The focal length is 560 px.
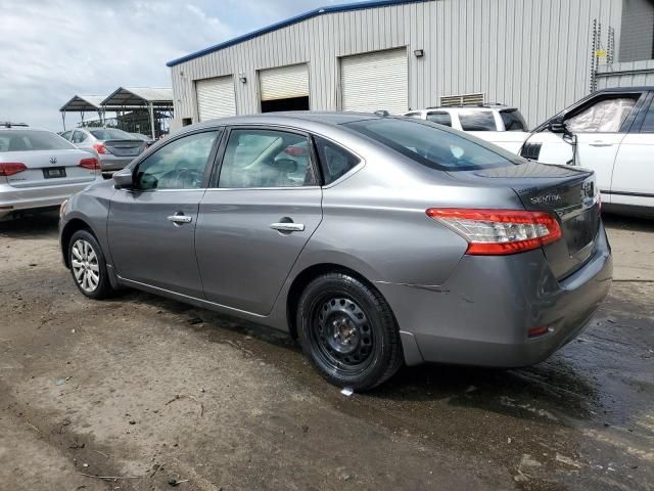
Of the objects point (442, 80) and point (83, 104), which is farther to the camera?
point (83, 104)

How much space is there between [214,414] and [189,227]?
135 centimetres

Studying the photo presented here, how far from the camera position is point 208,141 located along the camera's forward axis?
391 cm

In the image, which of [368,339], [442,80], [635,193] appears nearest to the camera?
[368,339]

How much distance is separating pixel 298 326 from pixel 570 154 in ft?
18.0

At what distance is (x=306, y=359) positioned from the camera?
12.1ft

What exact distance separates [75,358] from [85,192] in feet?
5.50

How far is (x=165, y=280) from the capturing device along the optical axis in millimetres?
4160

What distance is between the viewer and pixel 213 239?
3.67 meters

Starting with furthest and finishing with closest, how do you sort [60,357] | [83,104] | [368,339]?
1. [83,104]
2. [60,357]
3. [368,339]

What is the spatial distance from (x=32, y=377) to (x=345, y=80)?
1580 cm

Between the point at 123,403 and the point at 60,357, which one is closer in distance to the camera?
the point at 123,403

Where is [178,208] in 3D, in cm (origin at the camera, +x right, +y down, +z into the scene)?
(-104, -26, 393)

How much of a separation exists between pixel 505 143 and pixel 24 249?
22.6 feet

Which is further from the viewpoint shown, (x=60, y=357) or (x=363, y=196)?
(x=60, y=357)

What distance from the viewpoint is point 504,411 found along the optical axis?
2.98 metres

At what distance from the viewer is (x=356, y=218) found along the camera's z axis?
9.73 feet

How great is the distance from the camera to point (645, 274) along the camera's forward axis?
17.6 ft

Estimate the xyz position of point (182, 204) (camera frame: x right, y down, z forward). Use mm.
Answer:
(-1008, -289, 3902)

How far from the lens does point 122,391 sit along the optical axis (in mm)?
3324

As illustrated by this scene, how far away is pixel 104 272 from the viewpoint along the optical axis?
15.7 feet

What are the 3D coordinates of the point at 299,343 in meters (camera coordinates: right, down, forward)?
(-0.18, 0.64, 3.67)

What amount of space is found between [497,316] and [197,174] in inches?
91.3
